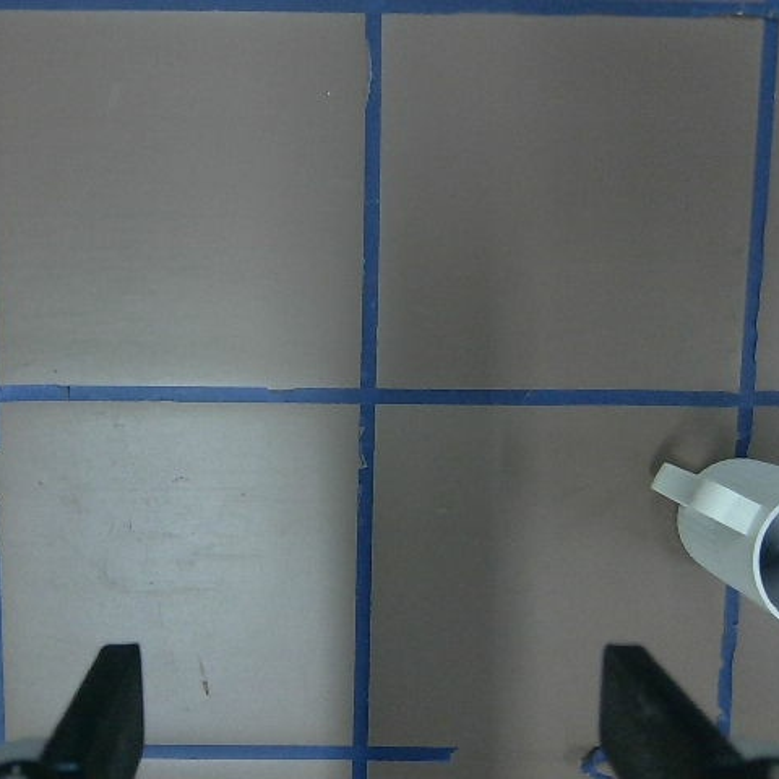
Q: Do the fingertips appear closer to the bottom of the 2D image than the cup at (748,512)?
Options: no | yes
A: yes
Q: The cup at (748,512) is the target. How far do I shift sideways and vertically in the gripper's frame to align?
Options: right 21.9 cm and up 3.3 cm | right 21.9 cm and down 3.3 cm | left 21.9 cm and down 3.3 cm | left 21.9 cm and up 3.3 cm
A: right 21.9 cm and down 3.3 cm
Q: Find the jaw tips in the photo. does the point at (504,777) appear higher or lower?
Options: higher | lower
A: lower
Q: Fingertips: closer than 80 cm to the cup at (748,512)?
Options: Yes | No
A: Yes
